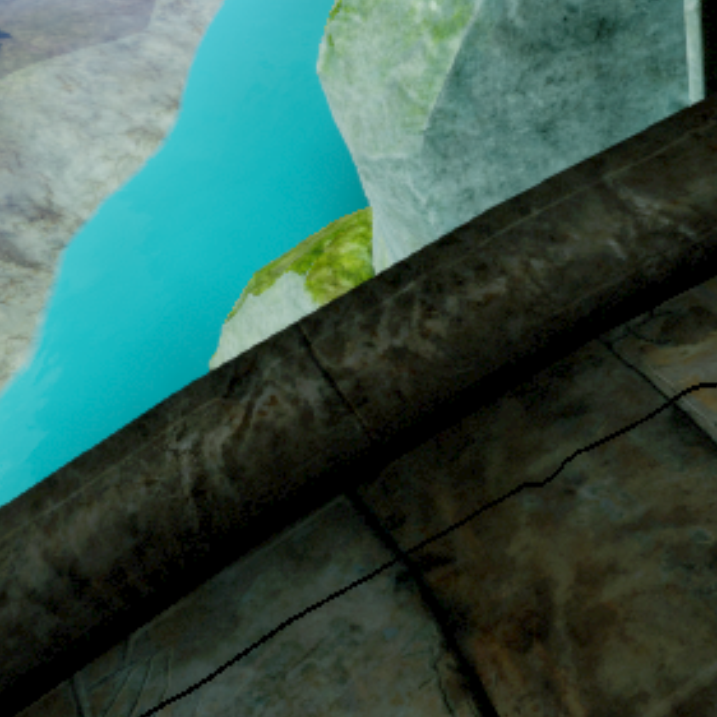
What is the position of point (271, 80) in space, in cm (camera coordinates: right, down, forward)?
(-376, -1214, 3372)

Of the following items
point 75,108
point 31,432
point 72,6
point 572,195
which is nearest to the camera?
point 572,195

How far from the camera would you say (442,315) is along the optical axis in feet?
4.32

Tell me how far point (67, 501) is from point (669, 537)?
0.84 metres

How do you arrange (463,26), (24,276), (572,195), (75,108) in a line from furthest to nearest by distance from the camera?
(75,108) > (24,276) > (463,26) > (572,195)

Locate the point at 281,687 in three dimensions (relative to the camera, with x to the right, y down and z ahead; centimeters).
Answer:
(-11, 40, 114)

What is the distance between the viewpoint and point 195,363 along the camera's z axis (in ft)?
85.7

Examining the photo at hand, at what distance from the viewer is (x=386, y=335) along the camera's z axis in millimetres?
1322

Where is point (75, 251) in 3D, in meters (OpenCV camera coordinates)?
(-10.20, -3.88, 28.21)

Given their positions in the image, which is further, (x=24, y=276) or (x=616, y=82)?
(x=24, y=276)

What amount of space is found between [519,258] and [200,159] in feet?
100

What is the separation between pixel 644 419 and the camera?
47.8 inches

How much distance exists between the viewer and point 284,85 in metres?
33.3

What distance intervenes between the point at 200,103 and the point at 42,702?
111 ft

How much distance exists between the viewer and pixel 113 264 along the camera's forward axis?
27797 mm

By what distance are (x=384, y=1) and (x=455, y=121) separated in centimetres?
59

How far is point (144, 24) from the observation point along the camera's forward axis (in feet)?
116

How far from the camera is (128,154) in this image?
30354 millimetres

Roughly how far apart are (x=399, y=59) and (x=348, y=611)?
2665mm

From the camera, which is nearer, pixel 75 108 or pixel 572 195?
pixel 572 195

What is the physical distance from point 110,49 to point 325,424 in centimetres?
3657

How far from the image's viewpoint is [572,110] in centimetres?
349

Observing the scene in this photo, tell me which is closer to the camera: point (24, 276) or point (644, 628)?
point (644, 628)
